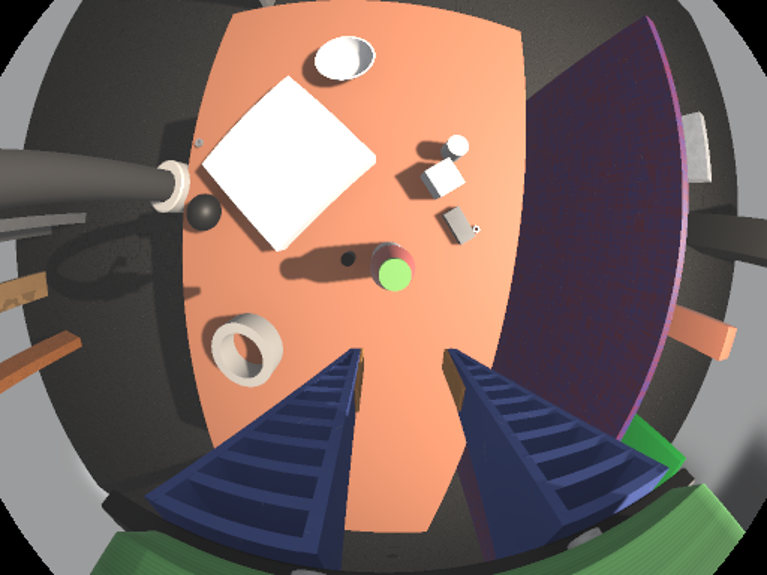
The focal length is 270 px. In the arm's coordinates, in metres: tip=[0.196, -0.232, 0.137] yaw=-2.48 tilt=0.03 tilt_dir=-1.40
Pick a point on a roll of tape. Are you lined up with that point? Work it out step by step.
Roll of tape: pixel (235, 360)
Going straight down, the gripper lands at: (389, 286)
Error right in the image ≈ -0.244 m
Error up in the image ≈ -0.155 m
Image right, in the arm's axes = (cos(yaw), sin(yaw)) = (cos(-2.48), sin(-2.48)) = (-0.789, -0.614)
Image up, in the arm's axes = (-sin(yaw), cos(yaw)) = (0.614, -0.789)
Move = error right × image right + error up × image up = -0.244 × (-0.789, -0.614) + (-0.155) × (0.614, -0.789) = (0.097, 0.272) m
Goal = tip + move = (0.196, -0.232) + (0.097, 0.272) = (0.293, 0.040) m
Distance to move = √(0.097² + 0.272²) = 0.289 m
Lined up (within 0.02 m)? 0.289 ≥ 0.02, so no
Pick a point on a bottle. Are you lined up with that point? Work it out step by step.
Bottle: pixel (391, 268)
Going straight down, the gripper lands at: (389, 286)
Error right in the image ≈ 0.002 m
Error up in the image ≈ 0.017 m
Image right, in the arm's axes = (cos(yaw), sin(yaw)) = (cos(-2.48), sin(-2.48)) = (-0.789, -0.614)
Image up, in the arm's axes = (-sin(yaw), cos(yaw)) = (0.614, -0.789)
Move = error right × image right + error up × image up = 0.002 × (-0.789, -0.614) + 0.017 × (0.614, -0.789) = (0.009, -0.015) m
Goal = tip + move = (0.196, -0.232) + (0.009, -0.015) = (0.205, -0.247) m
Distance to move = √(0.009² + (-0.015)²) = 0.017 m
Lined up (within 0.02 m)? 0.017 < 0.02, so yes
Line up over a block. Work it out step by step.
Block: pixel (459, 225)
Going straight down, the gripper lands at: (389, 286)
Error right in the image ≈ 0.101 m
Error up in the image ≈ 0.062 m
Image right, in the arm's axes = (cos(yaw), sin(yaw)) = (cos(-2.48), sin(-2.48)) = (-0.789, -0.614)
Image up, in the arm's axes = (-sin(yaw), cos(yaw)) = (0.614, -0.789)
Move = error right × image right + error up × image up = 0.101 × (-0.789, -0.614) + 0.062 × (0.614, -0.789) = (-0.042, -0.111) m
Goal = tip + move = (0.196, -0.232) + (-0.042, -0.111) = (0.154, -0.343) m
Distance to move = √((-0.042)² + (-0.111)²) = 0.119 m
Lined up to begin with (within 0.02 m)? 0.119 ≥ 0.02, so no
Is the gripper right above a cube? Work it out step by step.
Cube: pixel (442, 178)
Going straight down, the gripper lands at: (389, 286)
Error right in the image ≈ 0.069 m
Error up in the image ≈ 0.121 m
Image right, in the arm's axes = (cos(yaw), sin(yaw)) = (cos(-2.48), sin(-2.48)) = (-0.789, -0.614)
Image up, in the arm's axes = (-sin(yaw), cos(yaw)) = (0.614, -0.789)
Move = error right × image right + error up × image up = 0.069 × (-0.789, -0.614) + 0.121 × (0.614, -0.789) = (0.020, -0.138) m
Goal = tip + move = (0.196, -0.232) + (0.020, -0.138) = (0.216, -0.370) m
Distance to move = √(0.020² + (-0.138)²) = 0.139 m
Lined up (within 0.02 m)? 0.139 ≥ 0.02, so no
